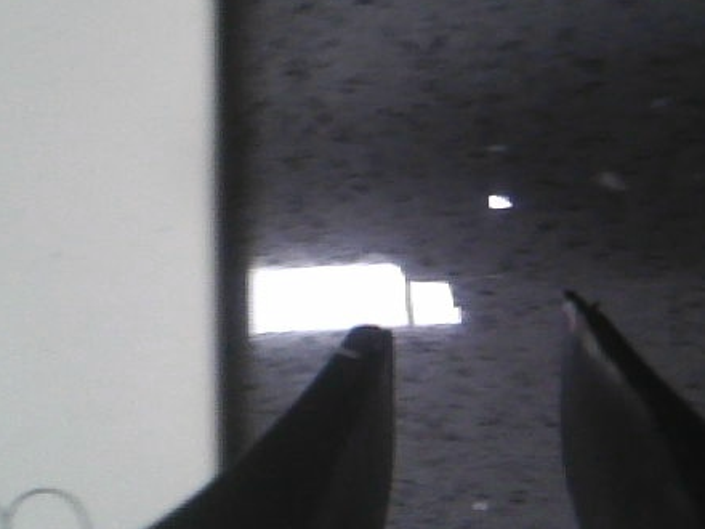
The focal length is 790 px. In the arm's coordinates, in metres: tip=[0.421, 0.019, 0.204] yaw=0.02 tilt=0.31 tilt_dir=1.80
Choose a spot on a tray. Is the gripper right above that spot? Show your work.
Tray: pixel (85, 149)
Spot straight below the gripper: (505, 267)
Error right in the image: about -0.104 m
Error up in the image: about 0.033 m
Image right, in the arm's axes = (cos(yaw), sin(yaw)) = (cos(0.02), sin(0.02)) = (1.000, 0.020)
Image up, in the arm's axes = (-sin(yaw), cos(yaw)) = (-0.020, 1.000)
Move = error right * image right + error up * image up = -0.104 * (1.000, 0.020) + 0.033 * (-0.020, 1.000) = (-0.105, 0.031) m
Goal = tip + move = (0.421, 0.019) + (-0.105, 0.031) = (0.316, 0.050) m
Distance to move = sqrt((-0.105)^2 + 0.031^2) = 0.109 m
Lined up (within 0.02 m)? 0.109 >= 0.02, so no
